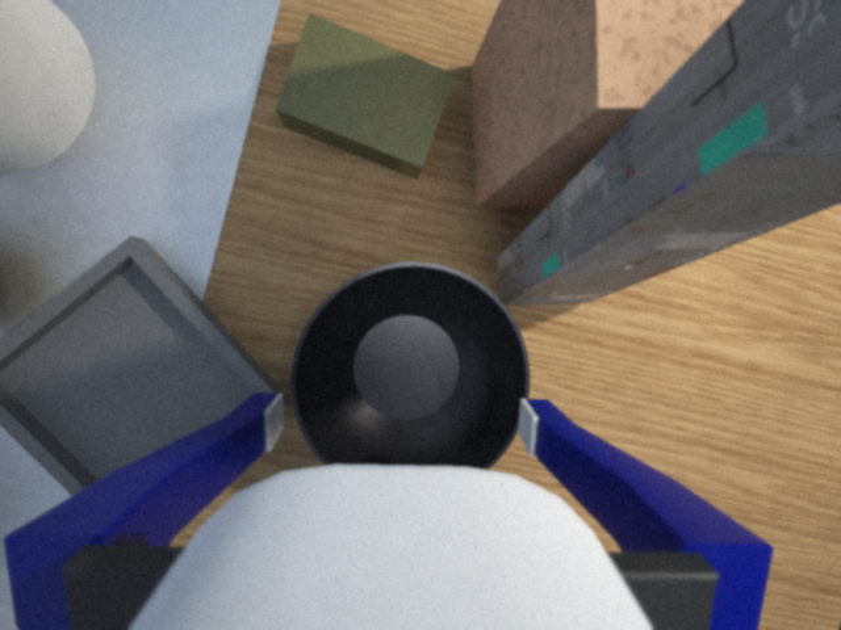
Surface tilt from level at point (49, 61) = 90 degrees
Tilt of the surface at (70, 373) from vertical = 90 degrees
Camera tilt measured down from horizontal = 83 degrees
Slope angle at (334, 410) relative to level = 48 degrees
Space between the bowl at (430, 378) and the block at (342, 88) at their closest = 0.044 m
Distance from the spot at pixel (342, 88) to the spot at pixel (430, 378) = 0.133 m
